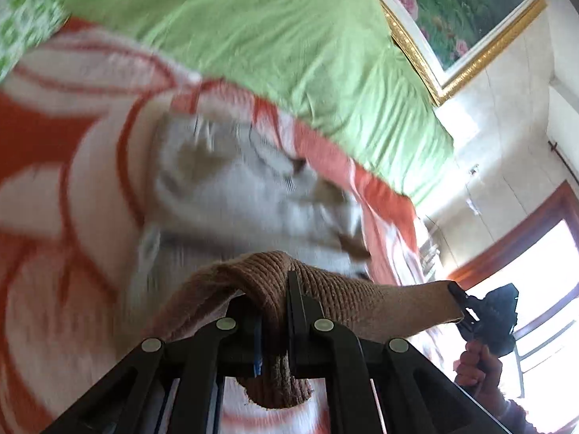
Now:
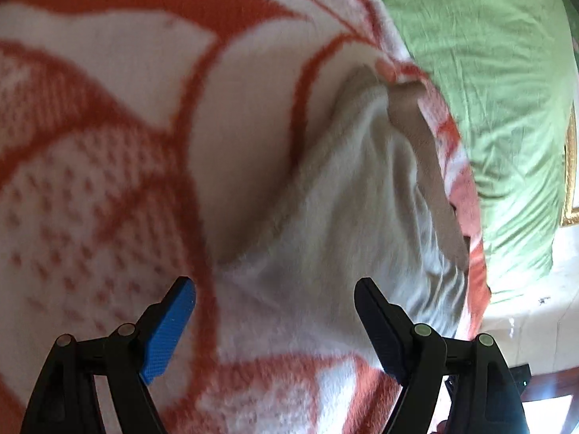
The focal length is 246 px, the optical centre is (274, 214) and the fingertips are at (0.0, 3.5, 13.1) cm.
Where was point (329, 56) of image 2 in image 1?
[130, 130]
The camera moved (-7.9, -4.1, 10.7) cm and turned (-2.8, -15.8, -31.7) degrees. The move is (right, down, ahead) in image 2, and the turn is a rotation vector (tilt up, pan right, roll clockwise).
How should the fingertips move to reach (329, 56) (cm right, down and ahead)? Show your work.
Same point in image 1: (130, 130)
Lens distortion: too large to triangulate
Depth by eye ~ 20.1 cm
Right of the camera ~ 5.4 cm
Down from the camera ~ -15.7 cm
From the fingertips = (right, down, depth) - fingertips = (5.4, -15.7, 20.1) - (0.0, 3.5, 13.1) = (5.4, -19.2, 7.0) cm
If I closed now, would that point be between the fingertips? no
